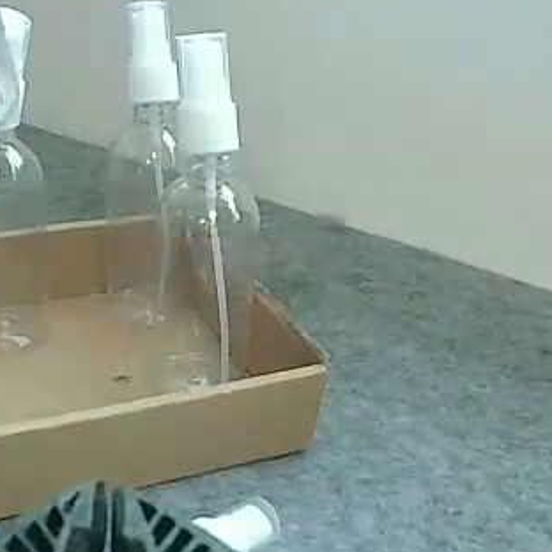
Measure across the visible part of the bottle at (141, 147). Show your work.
Physical size ~ 14.6 cm
Edge pixels: (138, 322), (145, 0)
Apparent size = sqrt((145 - 138)**2 + (322 - 0)**2) = 322 px
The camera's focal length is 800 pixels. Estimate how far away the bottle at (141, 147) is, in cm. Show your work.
Depth = focal length * physical size / apparent size = 800 * 14.6 / 322 = 36.3 cm
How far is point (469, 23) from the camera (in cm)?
41.4
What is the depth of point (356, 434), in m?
0.332
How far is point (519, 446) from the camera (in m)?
0.330
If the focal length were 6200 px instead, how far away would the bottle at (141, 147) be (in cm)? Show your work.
Depth = focal length * physical size / apparent size = 6200 * 14.6 / 322 = 281.1 cm
